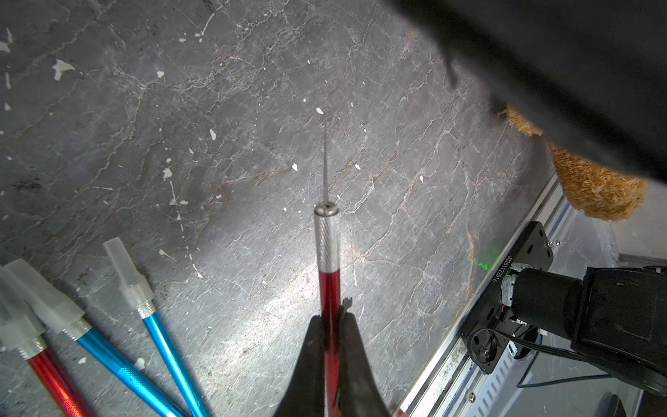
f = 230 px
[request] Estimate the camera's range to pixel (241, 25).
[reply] 170 millimetres
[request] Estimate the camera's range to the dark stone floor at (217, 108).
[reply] 163 millimetres
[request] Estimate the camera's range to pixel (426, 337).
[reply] 246 millimetres
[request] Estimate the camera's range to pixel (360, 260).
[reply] 211 millimetres
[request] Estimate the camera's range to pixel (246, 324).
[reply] 170 millimetres
